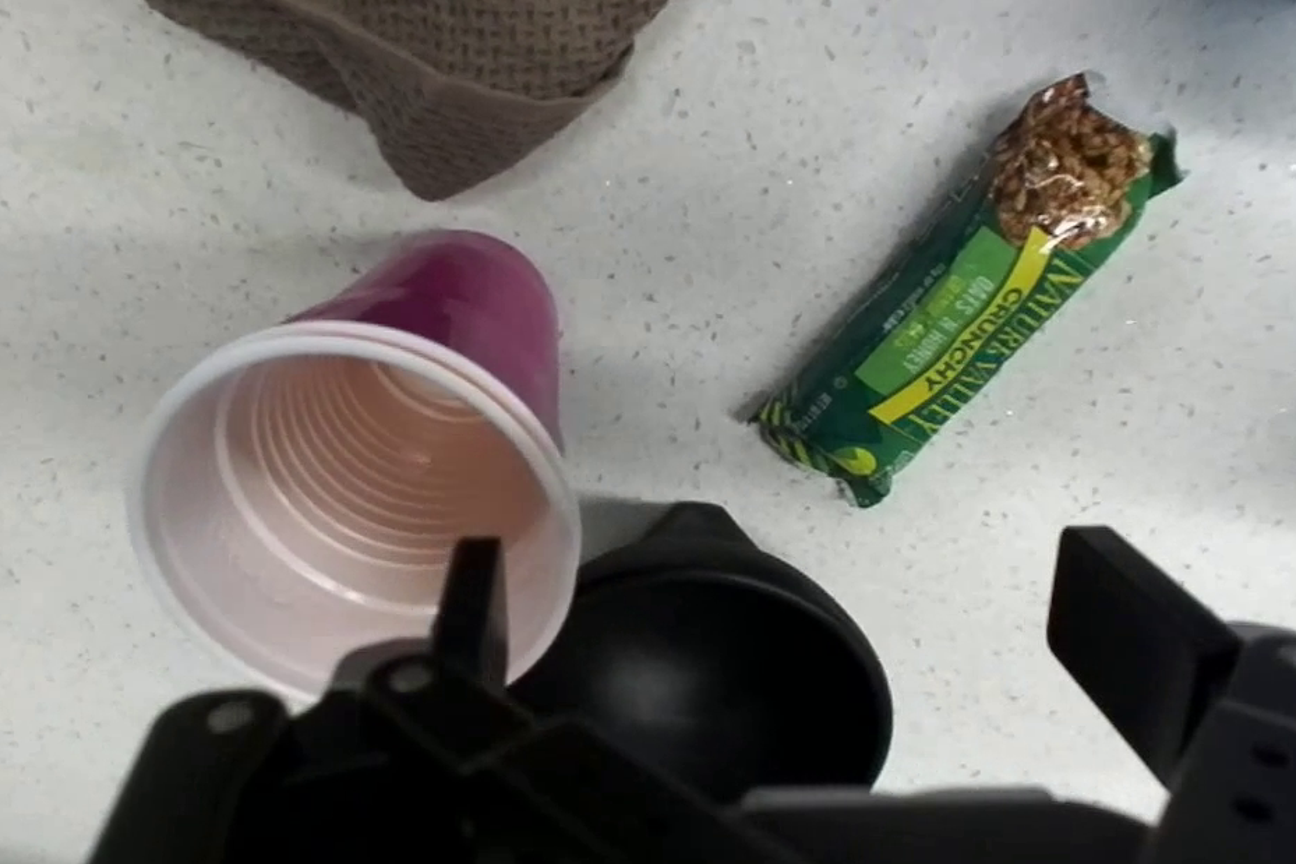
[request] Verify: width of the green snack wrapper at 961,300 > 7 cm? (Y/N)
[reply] N
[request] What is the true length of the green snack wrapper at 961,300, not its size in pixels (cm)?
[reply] around 12.7 cm
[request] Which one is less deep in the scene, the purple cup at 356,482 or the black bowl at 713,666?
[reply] the purple cup
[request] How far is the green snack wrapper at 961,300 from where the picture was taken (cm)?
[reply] around 27.5 cm
